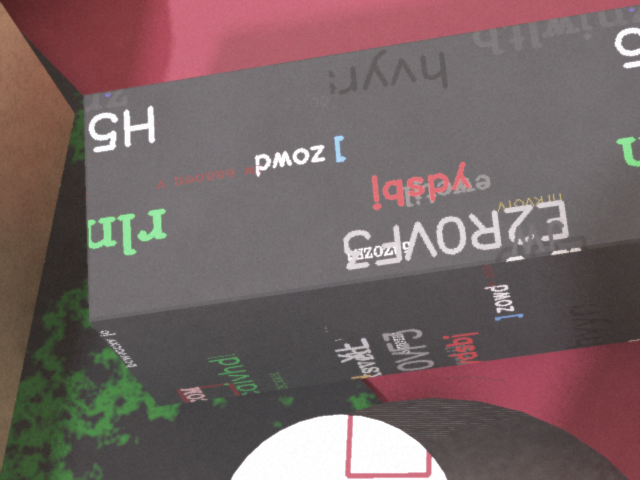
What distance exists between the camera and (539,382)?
56.0 cm

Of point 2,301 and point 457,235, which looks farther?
point 2,301

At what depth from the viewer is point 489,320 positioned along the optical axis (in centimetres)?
53.3

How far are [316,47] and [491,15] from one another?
0.058 m

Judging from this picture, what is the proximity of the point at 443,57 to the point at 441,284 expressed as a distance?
2.55 inches

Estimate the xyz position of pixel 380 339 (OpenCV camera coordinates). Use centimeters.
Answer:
(1.7, 2.9, 54.0)

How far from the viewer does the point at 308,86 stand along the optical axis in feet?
1.730

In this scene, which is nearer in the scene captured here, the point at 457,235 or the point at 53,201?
the point at 457,235

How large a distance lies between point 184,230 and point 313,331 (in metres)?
0.047

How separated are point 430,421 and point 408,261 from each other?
0.209 metres

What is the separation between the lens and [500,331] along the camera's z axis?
0.541 metres

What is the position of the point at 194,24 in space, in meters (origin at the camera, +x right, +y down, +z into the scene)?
(-0.042, -0.073, 0.633)

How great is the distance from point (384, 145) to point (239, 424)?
10.7cm

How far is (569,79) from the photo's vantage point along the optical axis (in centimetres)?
51.3

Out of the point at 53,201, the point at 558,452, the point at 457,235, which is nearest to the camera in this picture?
the point at 558,452

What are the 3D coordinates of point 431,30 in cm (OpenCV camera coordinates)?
(3.6, -6.9, 61.5)

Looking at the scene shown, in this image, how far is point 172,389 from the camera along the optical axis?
1.850 ft

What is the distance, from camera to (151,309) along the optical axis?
509 millimetres

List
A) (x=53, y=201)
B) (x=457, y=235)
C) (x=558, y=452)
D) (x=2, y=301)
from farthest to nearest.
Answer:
(x=53, y=201), (x=2, y=301), (x=457, y=235), (x=558, y=452)

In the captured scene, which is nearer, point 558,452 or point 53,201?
point 558,452

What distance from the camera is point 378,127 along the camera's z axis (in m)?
0.518

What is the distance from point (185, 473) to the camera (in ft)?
1.859

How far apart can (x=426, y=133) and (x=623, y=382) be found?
0.102 m
